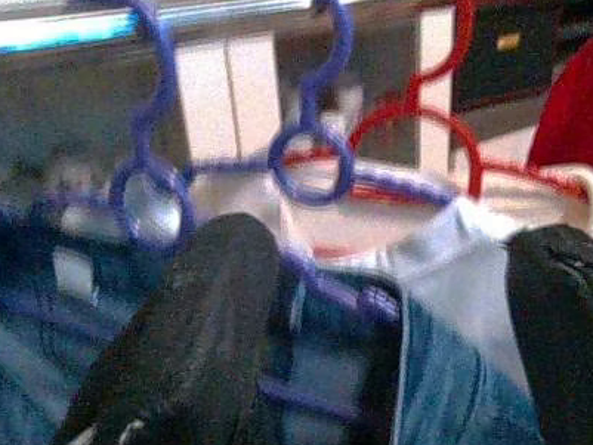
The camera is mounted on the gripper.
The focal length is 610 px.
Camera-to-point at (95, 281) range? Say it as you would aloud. Ten inches.
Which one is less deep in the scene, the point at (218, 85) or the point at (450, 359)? The point at (450, 359).
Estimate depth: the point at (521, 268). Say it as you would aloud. Four inches.
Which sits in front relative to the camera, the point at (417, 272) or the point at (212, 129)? The point at (417, 272).
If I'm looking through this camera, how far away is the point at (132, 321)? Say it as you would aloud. Three inches.
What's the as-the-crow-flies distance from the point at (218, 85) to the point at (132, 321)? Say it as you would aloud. Thirty inches.
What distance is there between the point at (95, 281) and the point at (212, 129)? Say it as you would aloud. Twenty-three inches.
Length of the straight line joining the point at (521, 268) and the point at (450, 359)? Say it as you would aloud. Five inches.
